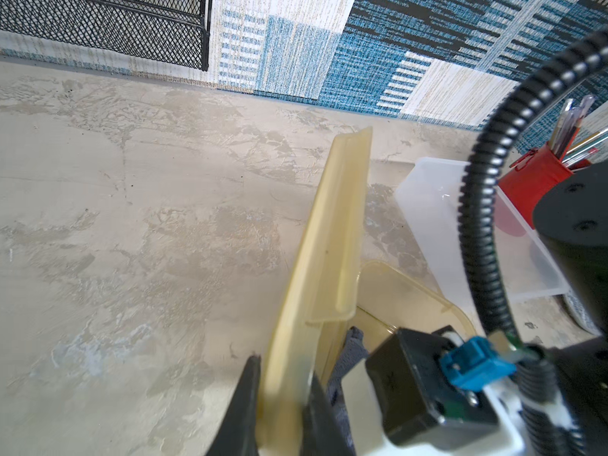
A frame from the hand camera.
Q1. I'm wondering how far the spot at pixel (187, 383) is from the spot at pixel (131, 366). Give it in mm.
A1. 44 mm

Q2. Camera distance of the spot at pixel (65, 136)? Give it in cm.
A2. 26.2 cm

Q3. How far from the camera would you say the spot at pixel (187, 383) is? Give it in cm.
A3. 19.4 cm

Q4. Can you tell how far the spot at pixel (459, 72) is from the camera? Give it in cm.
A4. 55.0 cm

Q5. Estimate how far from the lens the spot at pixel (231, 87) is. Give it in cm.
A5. 43.7 cm

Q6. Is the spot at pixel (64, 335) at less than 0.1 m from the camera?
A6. no

